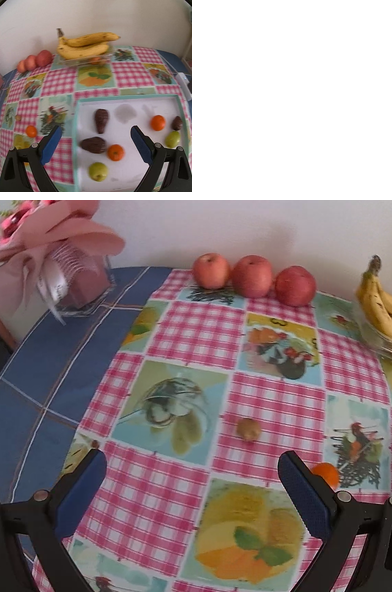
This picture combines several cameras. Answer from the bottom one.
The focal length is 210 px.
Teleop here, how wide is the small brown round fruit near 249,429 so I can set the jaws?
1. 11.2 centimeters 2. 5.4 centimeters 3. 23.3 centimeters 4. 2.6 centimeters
4
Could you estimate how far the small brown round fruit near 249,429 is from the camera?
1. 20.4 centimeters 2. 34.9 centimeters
1
